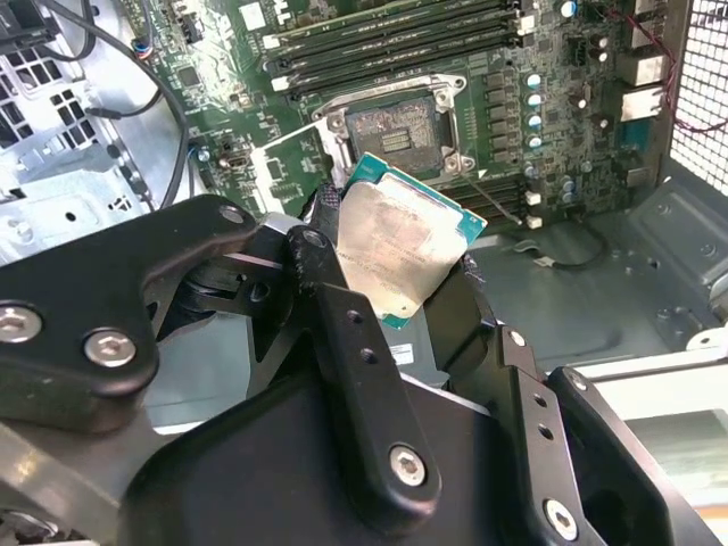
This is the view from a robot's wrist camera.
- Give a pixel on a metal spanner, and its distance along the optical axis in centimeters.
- I can't answer that: there isn't a metal spanner in the photo.
- ruler visible? (yes/no)
- no
- Camera-to-cpu range (centimeters)? Tell me briefly.
- 15cm from the camera.
- I'm wondering how far the surface at (711, 305) is from the surface at (93, 163). I need it in centimeters. Tell me briefly.
- I'd say 33cm.
